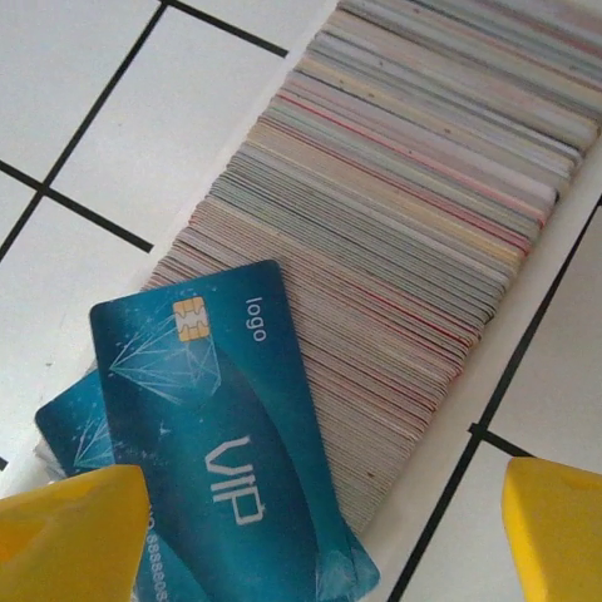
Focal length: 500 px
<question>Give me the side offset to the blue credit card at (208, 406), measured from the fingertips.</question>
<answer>2.8 centimetres to the left</answer>
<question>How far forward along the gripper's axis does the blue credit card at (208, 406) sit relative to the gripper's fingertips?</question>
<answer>roughly 3.4 centimetres</answer>
